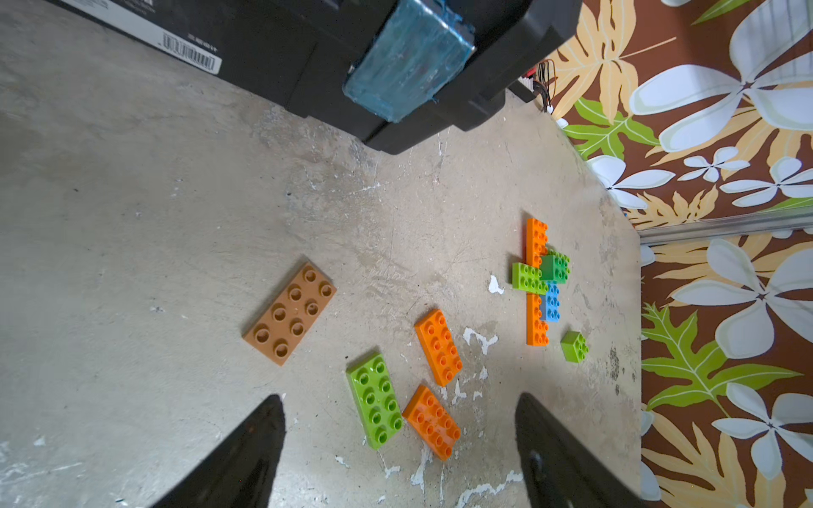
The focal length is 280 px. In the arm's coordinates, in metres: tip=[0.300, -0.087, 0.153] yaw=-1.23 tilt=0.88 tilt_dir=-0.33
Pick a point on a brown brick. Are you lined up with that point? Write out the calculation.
Brown brick: at (291, 314)
Where the gripper would land if lowered vertically: (290, 357)
Gap right in the picture ≈ -0.001 m
Gap up in the picture ≈ 0.027 m
Picture right, in the arm's axes = (cos(yaw), sin(yaw)) = (cos(-1.23), sin(-1.23)) = (0.334, -0.942)
Picture up, in the arm's axes = (-sin(yaw), cos(yaw)) = (0.942, 0.334)
Move = gap right × picture right + gap up × picture up = -0.001 × (0.334, -0.942) + 0.027 × (0.942, 0.334) = (0.025, 0.010) m
Target = tip + move = (0.300, -0.087) + (0.025, 0.010) = (0.325, -0.077) m
Distance to move = √(0.025² + 0.010²) = 0.027 m
Lined up (within 0.02 m)? 0.027 ≥ 0.02, so no
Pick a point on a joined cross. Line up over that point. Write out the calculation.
Joined cross: at (538, 282)
Where the gripper would land if lowered vertically: (290, 357)
Gap right in the picture ≈ 0.307 m
Gap up in the picture ≈ 0.059 m
Picture right, in the arm's axes = (cos(yaw), sin(yaw)) = (cos(-1.23), sin(-1.23)) = (0.334, -0.942)
Picture up, in the arm's axes = (-sin(yaw), cos(yaw)) = (0.942, 0.334)
Move = gap right × picture right + gap up × picture up = 0.307 × (0.334, -0.942) + 0.059 × (0.942, 0.334) = (0.158, -0.269) m
Target = tip + move = (0.300, -0.087) + (0.158, -0.269) = (0.458, -0.356) m
Distance to move = √(0.158² + (-0.269)²) = 0.312 m
Lined up before moving (within 0.02 m)? 0.312 ≥ 0.02, so no
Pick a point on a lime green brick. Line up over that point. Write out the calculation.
Lime green brick: at (375, 401)
Where the gripper would land if lowered vertically: (290, 357)
Gap right in the picture ≈ 0.070 m
Gap up in the picture ≈ -0.040 m
Picture right, in the arm's axes = (cos(yaw), sin(yaw)) = (cos(-1.23), sin(-1.23)) = (0.334, -0.942)
Picture up, in the arm's axes = (-sin(yaw), cos(yaw)) = (0.942, 0.334)
Move = gap right × picture right + gap up × picture up = 0.070 × (0.334, -0.942) + (-0.040) × (0.942, 0.334) = (-0.014, -0.079) m
Target = tip + move = (0.300, -0.087) + (-0.014, -0.079) = (0.286, -0.166) m
Distance to move = √((-0.014)² + (-0.079)²) = 0.080 m
Lined up before moving (within 0.02 m)? 0.080 ≥ 0.02, so no
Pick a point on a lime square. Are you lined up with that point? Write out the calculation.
Lime square: at (574, 346)
Where the gripper would land if lowered vertically: (290, 357)
Gap right in the picture ≈ 0.407 m
Gap up in the picture ≈ -0.025 m (measured in the arm's xy plane; from this camera angle, the point appears above the landing spot)
Picture right, in the arm's axes = (cos(yaw), sin(yaw)) = (cos(-1.23), sin(-1.23)) = (0.334, -0.942)
Picture up, in the arm's axes = (-sin(yaw), cos(yaw)) = (0.942, 0.334)
Move = gap right × picture right + gap up × picture up = 0.407 × (0.334, -0.942) + (-0.025) × (0.942, 0.334) = (0.112, -0.392) m
Target = tip + move = (0.300, -0.087) + (0.112, -0.392) = (0.412, -0.479) m
Distance to move = √(0.112² + (-0.392)²) = 0.408 m
Lined up (within 0.02 m)? 0.408 ≥ 0.02, so no
